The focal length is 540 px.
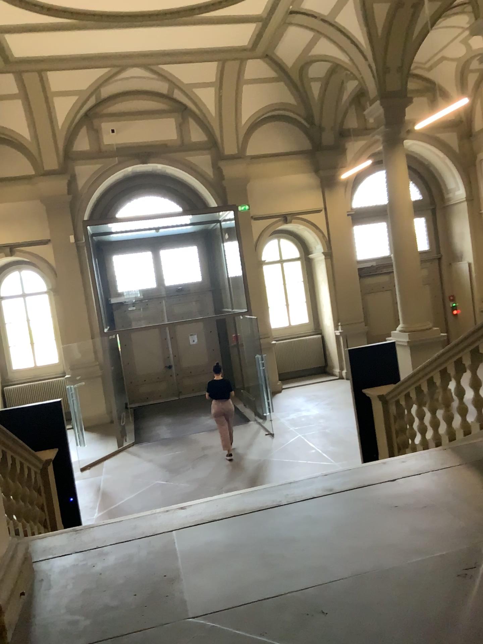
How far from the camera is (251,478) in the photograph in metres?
4.74

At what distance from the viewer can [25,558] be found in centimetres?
305

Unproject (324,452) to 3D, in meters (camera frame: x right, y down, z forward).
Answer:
(0.76, 1.23, 4.97)

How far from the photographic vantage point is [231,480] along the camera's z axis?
15.7 feet

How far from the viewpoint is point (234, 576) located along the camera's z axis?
2844 mm

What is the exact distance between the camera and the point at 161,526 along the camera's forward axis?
3.59 meters

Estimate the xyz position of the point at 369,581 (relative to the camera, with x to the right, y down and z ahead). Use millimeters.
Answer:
(624, 1278, 2627)

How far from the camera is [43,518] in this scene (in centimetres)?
427

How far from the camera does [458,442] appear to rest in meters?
4.30

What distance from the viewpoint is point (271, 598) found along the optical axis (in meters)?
2.60

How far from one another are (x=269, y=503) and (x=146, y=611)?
1.26 m

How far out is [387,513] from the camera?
3.33 meters

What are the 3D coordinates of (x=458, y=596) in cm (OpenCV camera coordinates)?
(97, 125, 243)

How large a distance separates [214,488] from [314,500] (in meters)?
1.30
